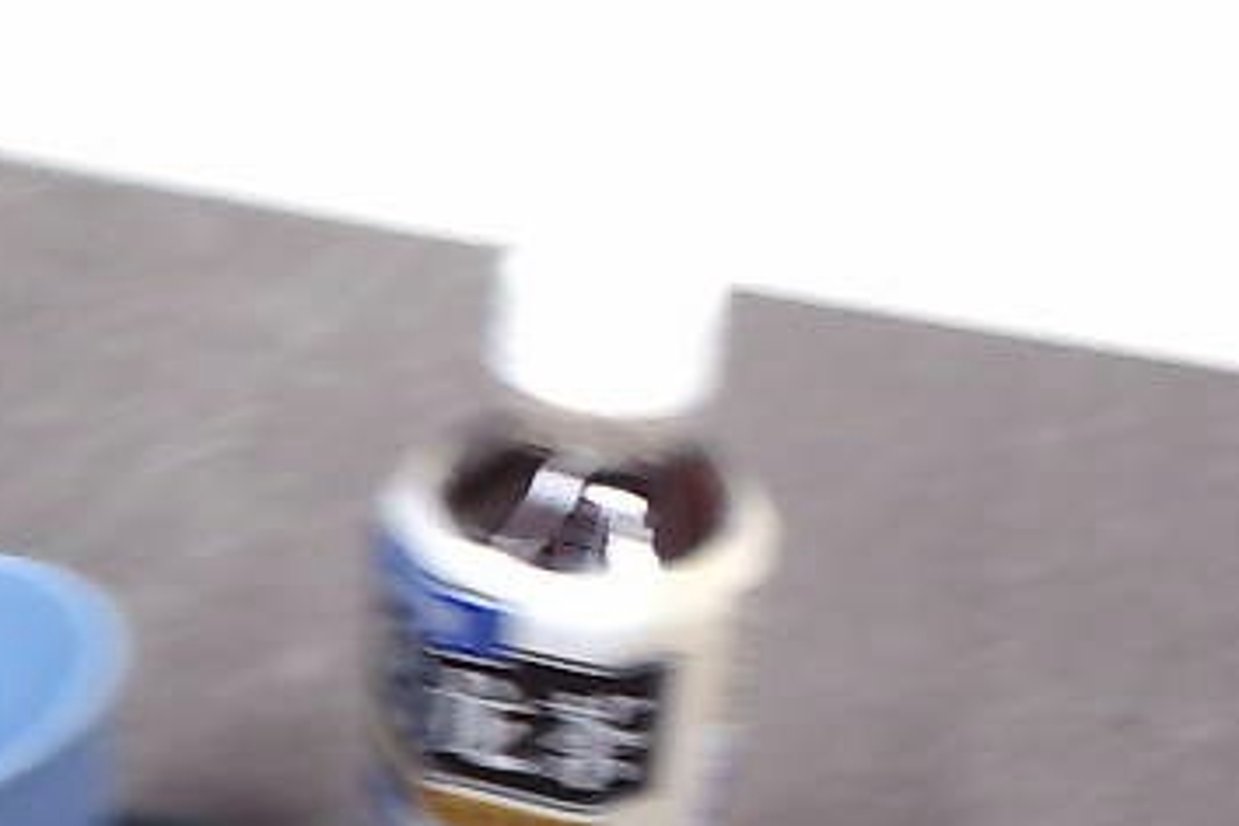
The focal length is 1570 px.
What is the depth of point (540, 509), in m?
0.225
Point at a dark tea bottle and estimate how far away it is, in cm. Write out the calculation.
Position in the image: (572, 554)
Edge pixels: (376, 677), (729, 691)
Size in the image = √((729 - 376)² + (691 - 677)²) = 353 px
Physical size ≈ 5.5 cm
Distance from the camera = focal length × physical size / size in the image = 1570 × 5.5 / 353 = 24.5 cm
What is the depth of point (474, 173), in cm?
74.9
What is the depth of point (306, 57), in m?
0.736
